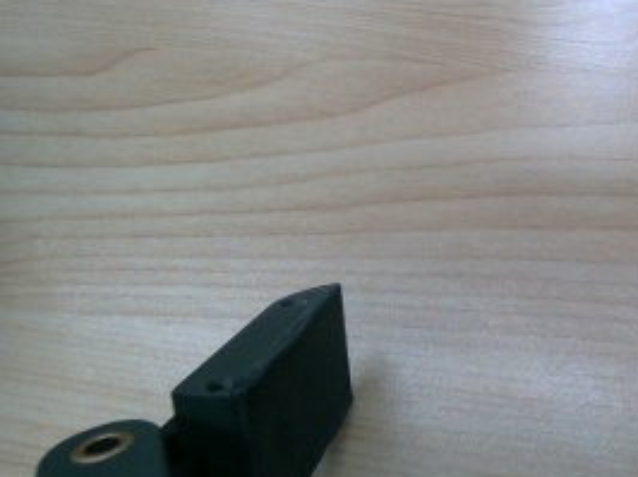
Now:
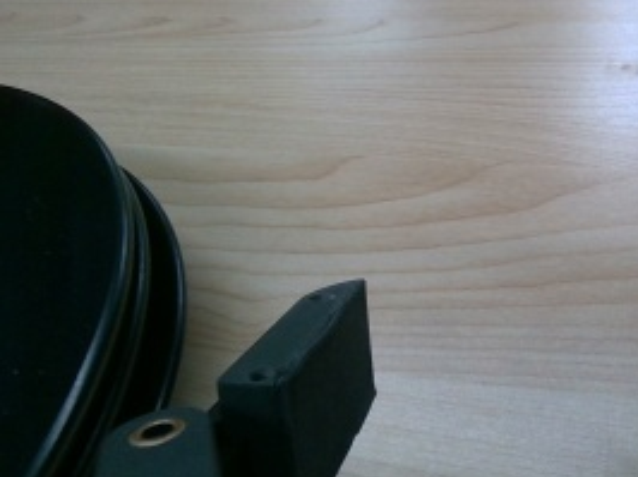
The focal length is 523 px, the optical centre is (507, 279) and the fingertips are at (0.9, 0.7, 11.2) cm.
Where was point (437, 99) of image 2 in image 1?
out of view
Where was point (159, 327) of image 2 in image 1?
out of view
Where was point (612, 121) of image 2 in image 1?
[471, 9]
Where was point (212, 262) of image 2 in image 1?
out of view
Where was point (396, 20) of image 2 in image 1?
out of view
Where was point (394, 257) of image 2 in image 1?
[168, 173]
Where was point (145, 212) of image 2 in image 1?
out of view
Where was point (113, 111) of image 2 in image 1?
out of view
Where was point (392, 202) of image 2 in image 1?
[180, 105]
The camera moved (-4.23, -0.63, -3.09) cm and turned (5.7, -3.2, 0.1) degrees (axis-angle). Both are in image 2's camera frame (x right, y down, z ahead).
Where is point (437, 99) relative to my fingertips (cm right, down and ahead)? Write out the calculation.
In image 1: out of view, so can't triangulate
Depth ≈ 21.6 cm
Right of the camera = (x − centre x) × depth ÷ focal length = (437 − 507) × 21.6 ÷ 523 = -2.9 cm
Down from the camera = (y − centre y) × depth ÷ focal length = (99 − 279) × 21.6 ÷ 523 = -7.4 cm
Offset = (right, down, depth) − fingertips = (-2.9, -7.4, 21.6) − (0.9, 0.7, 11.2) = (-3.8, -8.1, 10.4) cm
Between the fingers? no
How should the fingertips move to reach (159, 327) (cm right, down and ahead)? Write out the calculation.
In image 1: out of view, so can't triangulate
Depth ≈ 12.3 cm
Right of the camera = (x − centre x) × depth ÷ focal length = (159 − 507) × 12.3 ÷ 523 = -8.2 cm
Down from the camera = (y − centre y) × depth ÷ focal length = (327 − 279) × 12.3 ÷ 523 = 1.1 cm
Offset = (right, down, depth) − fingertips = (-8.2, 1.1, 12.3) − (0.9, 0.7, 11.2) = (-9.1, 0.4, 1.1) cm
Between the fingers? no
